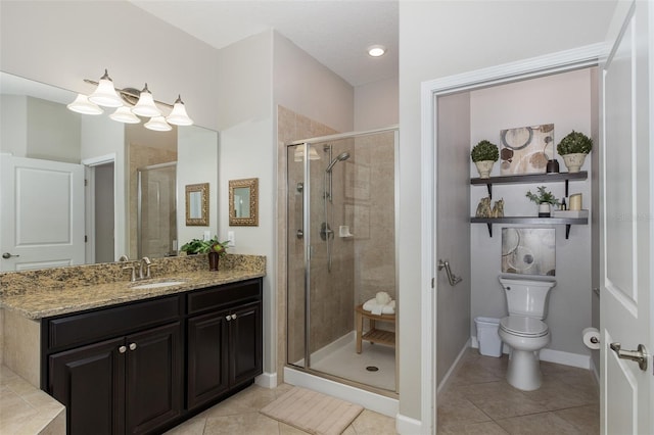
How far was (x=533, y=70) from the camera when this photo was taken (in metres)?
1.71

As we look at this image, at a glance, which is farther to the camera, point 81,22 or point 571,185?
point 571,185

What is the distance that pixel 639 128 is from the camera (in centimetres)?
91

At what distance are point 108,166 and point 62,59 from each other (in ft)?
2.19

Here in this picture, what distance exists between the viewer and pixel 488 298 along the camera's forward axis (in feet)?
11.3

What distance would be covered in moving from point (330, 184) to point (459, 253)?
4.28 feet

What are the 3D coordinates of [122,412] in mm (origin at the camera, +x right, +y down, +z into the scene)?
(-1065, 1012, 1803)

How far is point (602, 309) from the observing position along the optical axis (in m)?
1.41

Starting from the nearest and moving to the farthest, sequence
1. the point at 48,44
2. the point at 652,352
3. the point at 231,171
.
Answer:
the point at 652,352
the point at 48,44
the point at 231,171

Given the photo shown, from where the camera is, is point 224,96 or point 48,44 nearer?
point 48,44

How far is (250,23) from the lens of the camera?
2658mm

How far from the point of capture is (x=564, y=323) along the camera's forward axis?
3.10m

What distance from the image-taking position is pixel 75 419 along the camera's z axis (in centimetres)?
163

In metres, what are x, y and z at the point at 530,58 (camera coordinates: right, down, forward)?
(1.00, -0.78, 1.70)

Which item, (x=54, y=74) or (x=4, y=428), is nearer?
(x=4, y=428)

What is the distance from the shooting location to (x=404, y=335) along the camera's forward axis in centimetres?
209

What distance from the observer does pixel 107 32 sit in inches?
90.6

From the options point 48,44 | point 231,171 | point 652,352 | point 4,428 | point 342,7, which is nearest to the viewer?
point 652,352

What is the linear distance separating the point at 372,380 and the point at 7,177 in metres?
2.55

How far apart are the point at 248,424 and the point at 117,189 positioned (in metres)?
1.78

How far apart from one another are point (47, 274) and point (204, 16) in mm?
2022

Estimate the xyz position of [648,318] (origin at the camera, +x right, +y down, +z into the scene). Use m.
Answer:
(0.77, 0.24, 0.83)

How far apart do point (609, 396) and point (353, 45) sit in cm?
287
